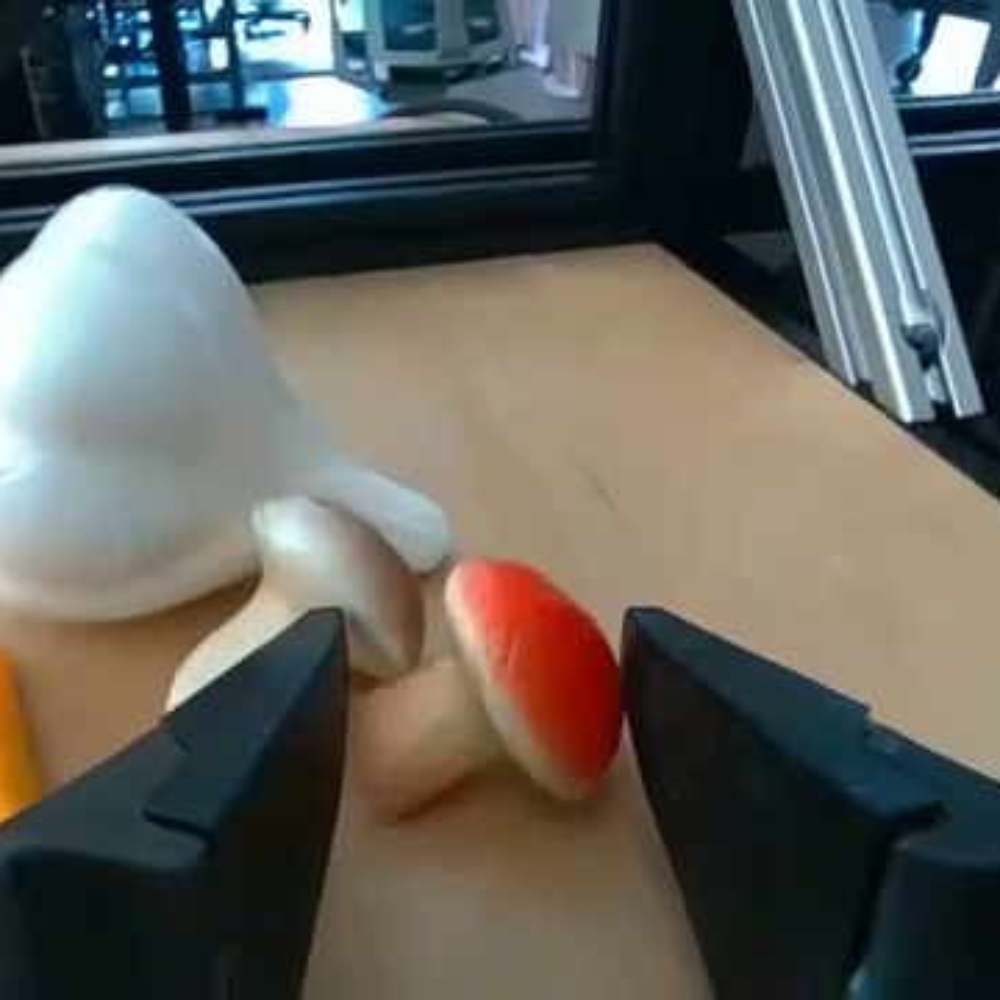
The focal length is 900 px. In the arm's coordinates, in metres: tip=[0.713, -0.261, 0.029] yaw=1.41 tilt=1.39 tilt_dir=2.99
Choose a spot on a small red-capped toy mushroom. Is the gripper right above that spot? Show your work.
Small red-capped toy mushroom: at (487, 693)
Going straight down, the gripper lands at: (487, 666)
Offset right in the image: about -0.001 m
Offset up in the image: about -0.009 m
Image right, in the arm's axes = (cos(yaw), sin(yaw)) = (cos(1.41), sin(1.41)) = (0.160, 0.987)
Image up, in the arm's axes = (-sin(yaw), cos(yaw)) = (-0.987, 0.160)
Move = offset right * image right + offset up * image up = -0.001 * (0.160, 0.987) + (-0.009) * (-0.987, 0.160) = (0.009, -0.002) m
Goal = tip + move = (0.713, -0.261) + (0.009, -0.002) = (0.722, -0.263) m
Distance to move = sqrt(0.009^2 + (-0.002)^2) = 0.009 m
Lined up (within 0.02 m)? 0.009 < 0.02, so yes
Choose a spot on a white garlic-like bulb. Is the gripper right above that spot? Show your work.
White garlic-like bulb: at (123, 418)
Going straight down, the gripper lands at: (487, 666)
Offset right in the image: about -0.044 m
Offset up in the image: about 0.018 m
Image right, in the arm's axes = (cos(yaw), sin(yaw)) = (cos(1.41), sin(1.41)) = (0.160, 0.987)
Image up, in the arm's axes = (-sin(yaw), cos(yaw)) = (-0.987, 0.160)
Move = offset right * image right + offset up * image up = -0.044 * (0.160, 0.987) + 0.018 * (-0.987, 0.160) = (-0.025, -0.041) m
Goal = tip + move = (0.713, -0.261) + (-0.025, -0.041) = (0.688, -0.302) m
Distance to move = sqrt((-0.025)^2 + (-0.041)^2) = 0.048 m
Lined up (within 0.02 m)? 0.048 >= 0.02, so no
